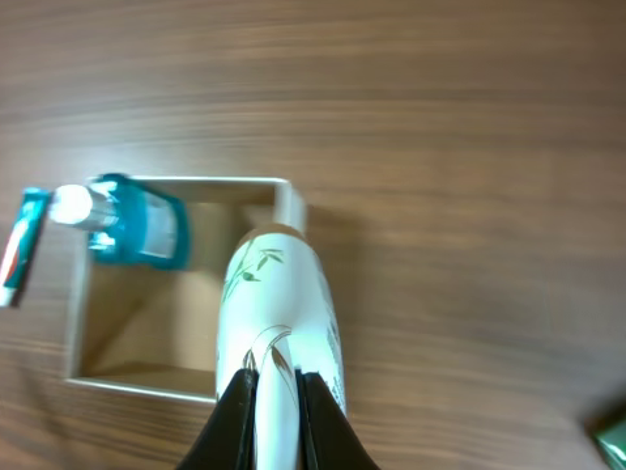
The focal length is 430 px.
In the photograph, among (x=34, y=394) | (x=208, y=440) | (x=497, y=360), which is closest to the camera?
(x=208, y=440)

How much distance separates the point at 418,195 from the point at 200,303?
0.835 ft

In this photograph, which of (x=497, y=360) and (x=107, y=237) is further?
(x=497, y=360)

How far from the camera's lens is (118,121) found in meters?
0.497

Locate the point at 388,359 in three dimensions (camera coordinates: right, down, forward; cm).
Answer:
(7.3, 12.1, 41.9)

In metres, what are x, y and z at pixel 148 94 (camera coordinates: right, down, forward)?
(-0.198, -0.168, 0.496)

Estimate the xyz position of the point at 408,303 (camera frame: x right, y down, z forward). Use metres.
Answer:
(0.093, 0.067, 0.423)

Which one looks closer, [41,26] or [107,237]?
[107,237]

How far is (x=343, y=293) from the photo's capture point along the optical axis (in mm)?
433

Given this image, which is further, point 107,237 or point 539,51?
point 539,51

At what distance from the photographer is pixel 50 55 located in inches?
20.65

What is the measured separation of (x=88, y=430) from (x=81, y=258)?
0.699 feet

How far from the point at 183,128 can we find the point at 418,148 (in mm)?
264

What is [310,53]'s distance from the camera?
472mm

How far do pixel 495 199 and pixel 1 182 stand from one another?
579mm

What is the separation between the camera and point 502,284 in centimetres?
41.3

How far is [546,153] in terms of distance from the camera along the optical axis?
423 mm

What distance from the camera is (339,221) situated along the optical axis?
0.443 metres

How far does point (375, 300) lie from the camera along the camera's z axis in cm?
42.7

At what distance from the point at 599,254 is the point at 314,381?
0.415 m

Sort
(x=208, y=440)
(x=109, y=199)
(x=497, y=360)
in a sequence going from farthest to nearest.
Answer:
(x=497, y=360), (x=109, y=199), (x=208, y=440)

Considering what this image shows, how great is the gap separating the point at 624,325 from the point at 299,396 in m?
0.422

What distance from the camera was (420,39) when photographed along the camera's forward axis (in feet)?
1.497
